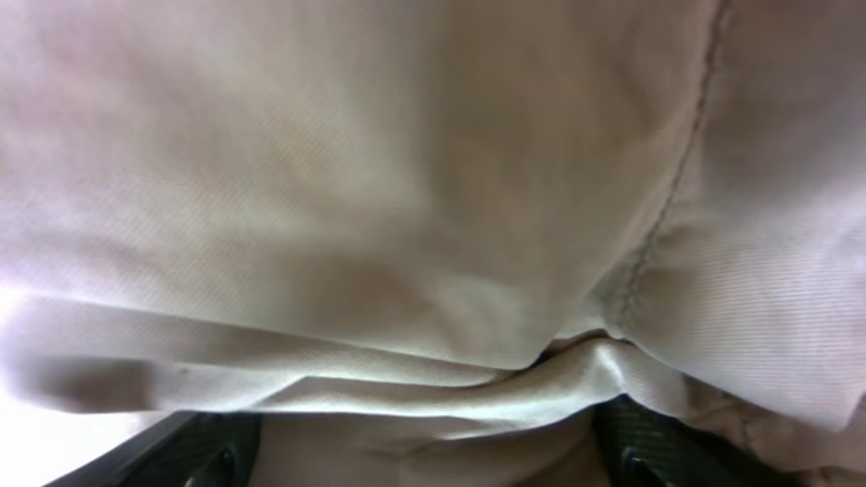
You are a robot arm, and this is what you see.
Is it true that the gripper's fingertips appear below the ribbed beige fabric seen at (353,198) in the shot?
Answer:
Yes.
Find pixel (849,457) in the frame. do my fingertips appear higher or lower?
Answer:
In the frame, the fingertips appear higher than pixel (849,457).
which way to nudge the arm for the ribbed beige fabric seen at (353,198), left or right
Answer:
Horizontally, the ribbed beige fabric seen at (353,198) is offset from the gripper to the left.
